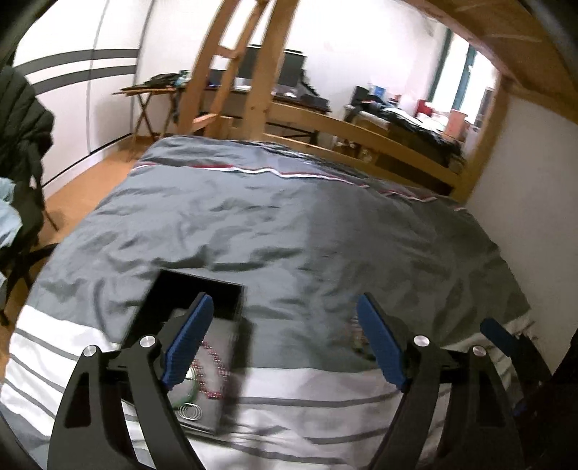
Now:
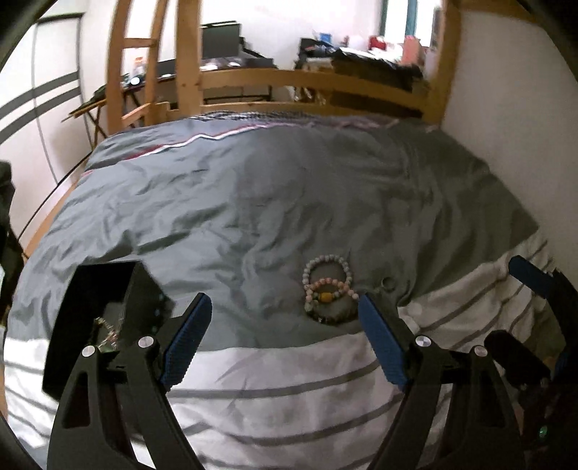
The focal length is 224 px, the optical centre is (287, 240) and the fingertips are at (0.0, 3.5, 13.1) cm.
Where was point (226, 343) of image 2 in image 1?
[302, 364]
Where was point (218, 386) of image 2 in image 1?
[296, 396]
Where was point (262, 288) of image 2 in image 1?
[327, 325]
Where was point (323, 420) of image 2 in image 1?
[360, 427]
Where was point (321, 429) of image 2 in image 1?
[359, 433]
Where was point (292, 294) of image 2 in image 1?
[346, 333]
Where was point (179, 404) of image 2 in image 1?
[253, 409]
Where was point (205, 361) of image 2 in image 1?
[285, 376]
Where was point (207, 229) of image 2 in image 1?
[284, 266]
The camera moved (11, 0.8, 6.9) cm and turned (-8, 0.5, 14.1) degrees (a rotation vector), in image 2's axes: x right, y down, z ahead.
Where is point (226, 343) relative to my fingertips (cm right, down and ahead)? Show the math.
In image 1: (302, 364)
Lens distortion: too large to triangulate
Estimated depth ≈ 20.3 cm
Right of the camera ≈ -6.1 cm
Down from the camera ≈ 10.4 cm
From the fingertips = (right, down, depth) - fingertips = (-6.1, 10.4, 20.3) - (0.0, 3.5, 13.1) = (-6.1, 6.9, 7.2) cm
Between the fingers? no
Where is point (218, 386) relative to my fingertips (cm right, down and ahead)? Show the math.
In image 1: (296, 396)
Lens distortion: too large to triangulate
Estimated depth ≈ 16.5 cm
Right of the camera ≈ -6.2 cm
Down from the camera ≈ 13.3 cm
From the fingertips = (right, down, depth) - fingertips = (-6.2, 13.3, 16.5) - (0.0, 3.5, 13.1) = (-6.2, 9.8, 3.4) cm
Between the fingers? no
